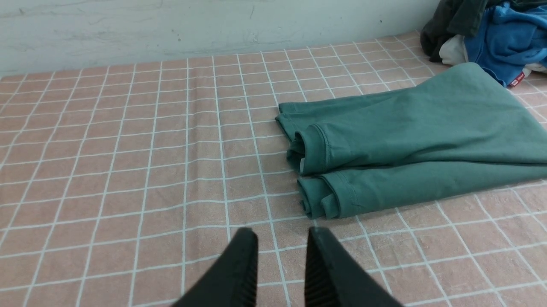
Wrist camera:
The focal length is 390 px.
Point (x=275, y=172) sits 49.0 centimetres from the camera.
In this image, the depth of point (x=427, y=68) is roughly 69.1 centimetres.
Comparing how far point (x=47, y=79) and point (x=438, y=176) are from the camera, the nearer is point (x=438, y=176).
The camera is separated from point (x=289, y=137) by 53.7 centimetres.
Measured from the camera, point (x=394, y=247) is 39.8 centimetres away.
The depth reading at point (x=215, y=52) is 75.4 centimetres.
